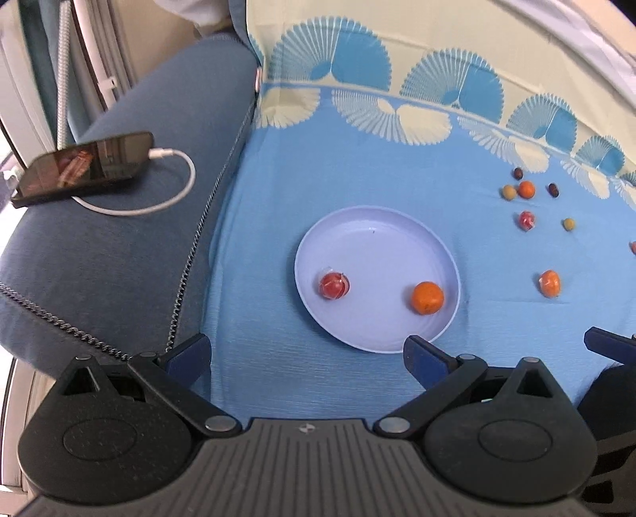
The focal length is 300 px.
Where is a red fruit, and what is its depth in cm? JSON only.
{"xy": [334, 284], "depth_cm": 31.3}
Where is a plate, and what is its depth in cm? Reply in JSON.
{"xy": [385, 252], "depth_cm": 36.3}
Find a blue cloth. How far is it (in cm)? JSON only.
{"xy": [274, 363], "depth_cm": 28.6}
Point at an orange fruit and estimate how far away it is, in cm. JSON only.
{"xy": [427, 298], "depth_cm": 30.5}
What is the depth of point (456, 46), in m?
0.449
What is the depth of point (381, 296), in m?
0.330
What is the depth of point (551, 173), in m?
0.500
